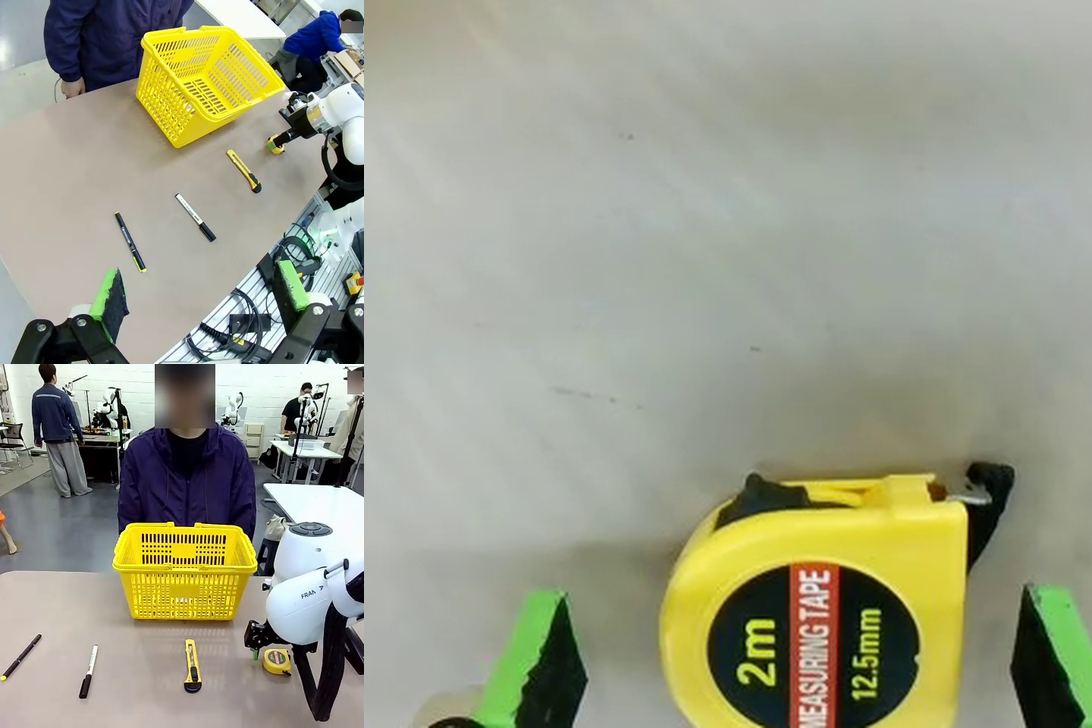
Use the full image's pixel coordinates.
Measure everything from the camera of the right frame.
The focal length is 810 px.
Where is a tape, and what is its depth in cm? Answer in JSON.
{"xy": [818, 620], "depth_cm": 14.2}
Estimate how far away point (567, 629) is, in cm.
12.8
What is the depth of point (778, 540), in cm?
14.0
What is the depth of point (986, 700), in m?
0.17
